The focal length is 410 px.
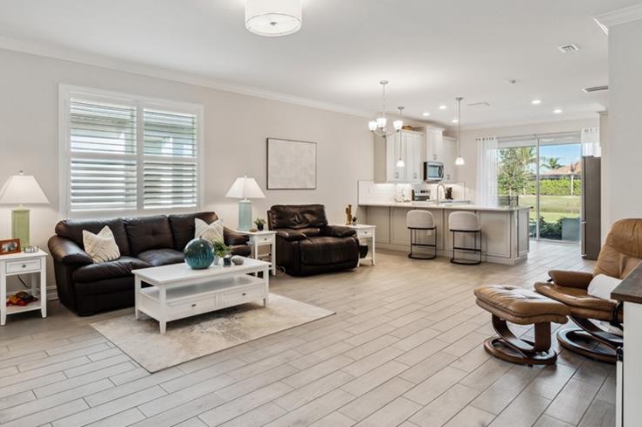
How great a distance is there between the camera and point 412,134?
9.20m

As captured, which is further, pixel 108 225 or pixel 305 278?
pixel 305 278

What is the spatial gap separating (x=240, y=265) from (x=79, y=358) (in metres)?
1.69

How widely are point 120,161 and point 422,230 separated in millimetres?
5228

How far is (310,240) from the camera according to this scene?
6067mm

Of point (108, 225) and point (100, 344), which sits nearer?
point (100, 344)

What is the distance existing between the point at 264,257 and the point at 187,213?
1255 millimetres

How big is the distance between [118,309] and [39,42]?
9.75ft

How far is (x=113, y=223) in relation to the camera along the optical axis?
4658 millimetres

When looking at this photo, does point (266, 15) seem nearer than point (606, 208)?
Yes

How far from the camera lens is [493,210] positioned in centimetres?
700

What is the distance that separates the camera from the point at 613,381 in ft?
9.79

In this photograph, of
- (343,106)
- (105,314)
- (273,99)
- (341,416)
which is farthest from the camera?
(343,106)

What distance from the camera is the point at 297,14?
10.3ft

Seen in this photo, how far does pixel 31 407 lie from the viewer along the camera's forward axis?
2300 millimetres

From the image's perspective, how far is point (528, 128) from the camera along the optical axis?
9.83m

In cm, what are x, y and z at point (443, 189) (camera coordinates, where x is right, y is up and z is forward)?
(303, 65, 1078)

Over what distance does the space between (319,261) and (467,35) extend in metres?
3.37

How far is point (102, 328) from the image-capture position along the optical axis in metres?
3.56

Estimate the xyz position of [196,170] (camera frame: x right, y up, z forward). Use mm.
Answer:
(-1792, 618, 5732)

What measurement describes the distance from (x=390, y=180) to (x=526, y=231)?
2.63 m

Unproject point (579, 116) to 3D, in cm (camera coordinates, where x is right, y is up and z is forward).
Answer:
(536, 206, 913)

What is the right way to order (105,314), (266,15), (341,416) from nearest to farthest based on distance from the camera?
(341,416)
(266,15)
(105,314)
